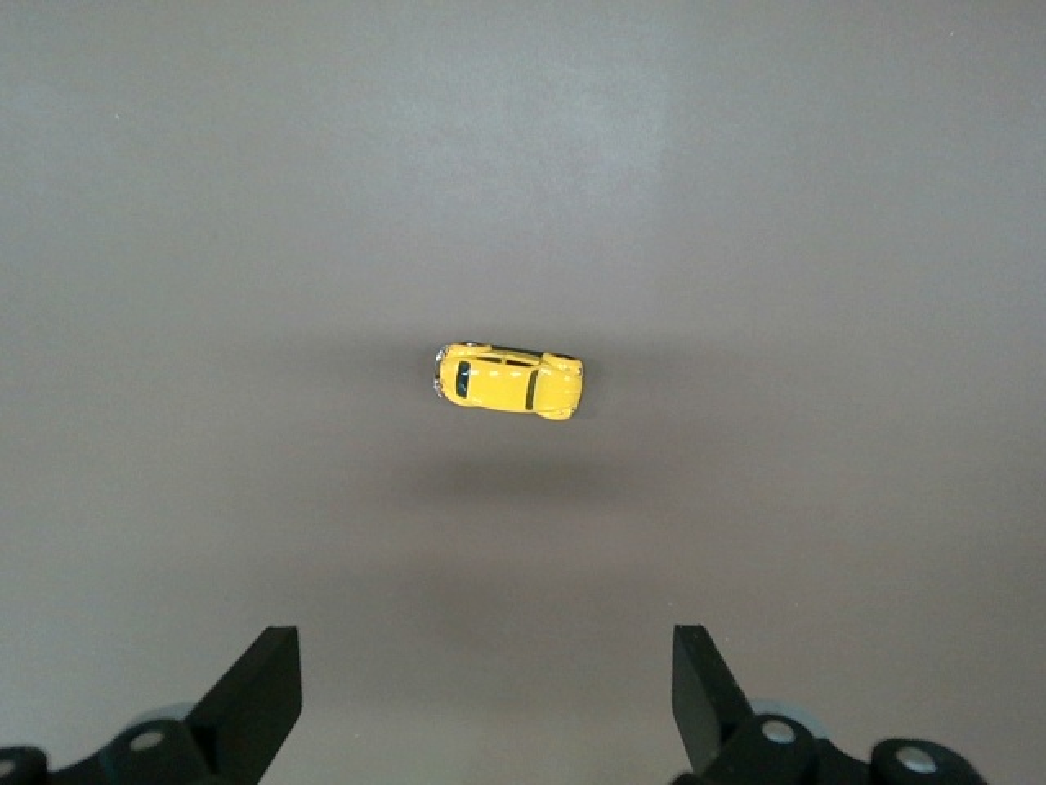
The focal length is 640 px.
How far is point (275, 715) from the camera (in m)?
0.14
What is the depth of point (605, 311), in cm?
46.7
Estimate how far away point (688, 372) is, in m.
0.48
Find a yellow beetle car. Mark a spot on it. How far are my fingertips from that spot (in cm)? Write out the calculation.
Where the fingertips would meet: at (488, 639), depth ~ 16.4 cm
Yellow beetle car: at (478, 375), depth ~ 44.6 cm
Forward = object depth - fingertip depth = 44.6 - 16.4 = 28.2 cm
Right of the fingertips ~ -2.5 cm
Down from the fingertips ~ -7.9 cm
Distance = sqrt(forward**2 + right**2 + down**2) = sqrt(28.2**2 + (-2.5)**2 + (-7.9)**2) = 29.4 cm
